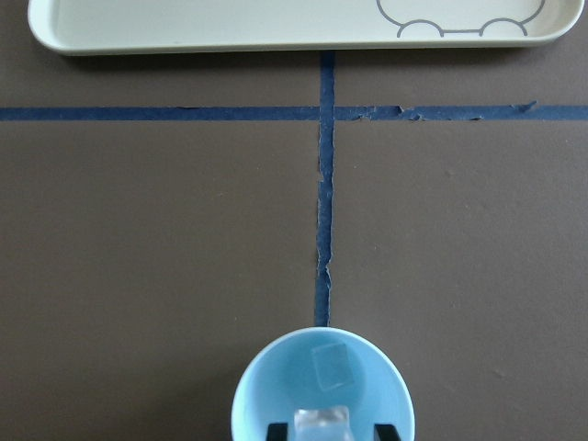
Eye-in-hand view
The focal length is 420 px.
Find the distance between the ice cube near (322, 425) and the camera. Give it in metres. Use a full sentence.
The ice cube near (322, 425) appears at a camera distance of 0.199 metres.

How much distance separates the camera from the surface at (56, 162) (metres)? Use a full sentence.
The depth of the surface at (56, 162) is 0.296 metres.

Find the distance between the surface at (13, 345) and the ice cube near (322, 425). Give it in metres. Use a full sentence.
From the surface at (13, 345) to the ice cube near (322, 425) it is 0.215 metres.

